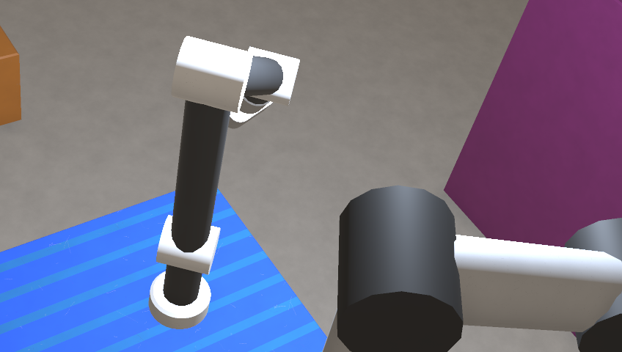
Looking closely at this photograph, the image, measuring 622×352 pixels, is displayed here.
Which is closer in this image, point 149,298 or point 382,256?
point 382,256

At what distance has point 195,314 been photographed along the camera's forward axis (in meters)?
1.302

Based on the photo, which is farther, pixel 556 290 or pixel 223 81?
pixel 223 81

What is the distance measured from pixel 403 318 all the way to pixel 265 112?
1.990 meters

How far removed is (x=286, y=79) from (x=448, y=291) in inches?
22.08

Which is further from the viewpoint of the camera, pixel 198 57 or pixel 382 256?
pixel 198 57

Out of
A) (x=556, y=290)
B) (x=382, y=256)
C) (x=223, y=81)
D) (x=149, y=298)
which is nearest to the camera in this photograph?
(x=382, y=256)

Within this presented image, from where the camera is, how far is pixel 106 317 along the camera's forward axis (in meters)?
1.308

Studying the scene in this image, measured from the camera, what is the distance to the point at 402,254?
29.77 inches

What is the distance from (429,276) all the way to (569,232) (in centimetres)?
162.9

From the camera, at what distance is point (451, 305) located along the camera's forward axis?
2.436 ft

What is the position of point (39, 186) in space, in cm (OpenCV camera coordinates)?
(-67.7, 2.6, 237.2)

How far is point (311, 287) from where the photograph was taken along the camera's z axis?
2327mm

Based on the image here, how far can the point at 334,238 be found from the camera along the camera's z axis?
8.031ft

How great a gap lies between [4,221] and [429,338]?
1.718m

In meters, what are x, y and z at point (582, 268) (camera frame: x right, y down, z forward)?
(0.246, 0.084, 0.863)

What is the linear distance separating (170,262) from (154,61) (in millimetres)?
1628

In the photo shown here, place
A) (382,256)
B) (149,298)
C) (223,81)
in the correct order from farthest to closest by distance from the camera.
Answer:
(149,298)
(223,81)
(382,256)

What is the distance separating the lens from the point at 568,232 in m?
2.290

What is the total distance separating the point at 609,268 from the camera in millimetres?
883

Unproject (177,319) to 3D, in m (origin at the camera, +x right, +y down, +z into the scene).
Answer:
(-0.182, 0.195, 1.296)

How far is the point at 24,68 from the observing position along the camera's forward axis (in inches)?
104.03

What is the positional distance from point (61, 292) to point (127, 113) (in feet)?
4.376
